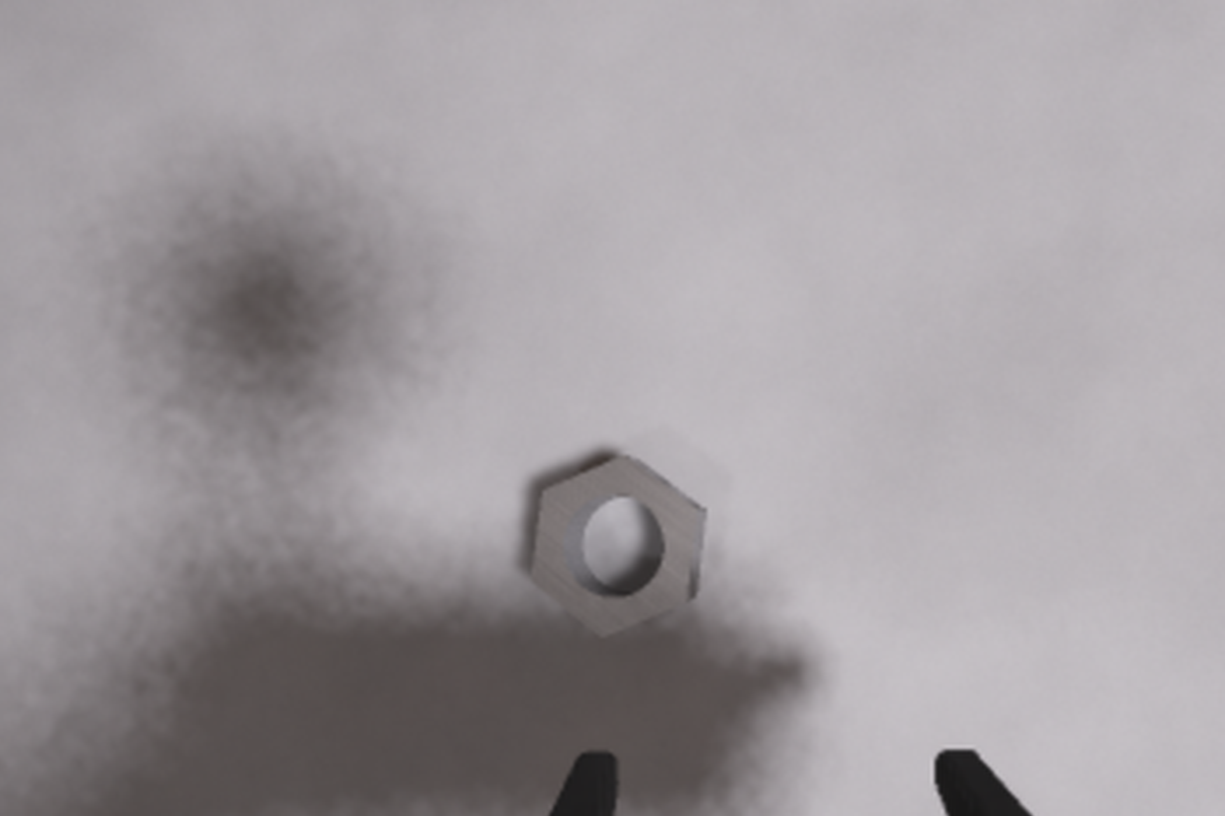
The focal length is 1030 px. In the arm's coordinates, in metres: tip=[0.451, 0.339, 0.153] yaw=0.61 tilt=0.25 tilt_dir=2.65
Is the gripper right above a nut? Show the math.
Nut: pixel (568, 544)
Spot straight below the gripper: (790, 703)
Error right in the picture ≈ -0.044 m
Error up in the picture ≈ 0.035 m
Picture right, in the arm's axes = (cos(yaw), sin(yaw)) = (cos(0.61), sin(0.61)) = (0.820, 0.573)
Picture up, in the arm's axes = (-sin(yaw), cos(yaw)) = (-0.573, 0.820)
Move = error right · picture right + error up · picture up = -0.044 · (0.820, 0.573) + 0.035 · (-0.573, 0.820) = (-0.056, 0.003) m
Goal = tip + move = (0.451, 0.339) + (-0.056, 0.003) = (0.395, 0.342) m
Length of the move = √((-0.056)² + 0.003²) = 0.056 m
Lined up (within 0.02 m)? 0.056 ≥ 0.02, so no
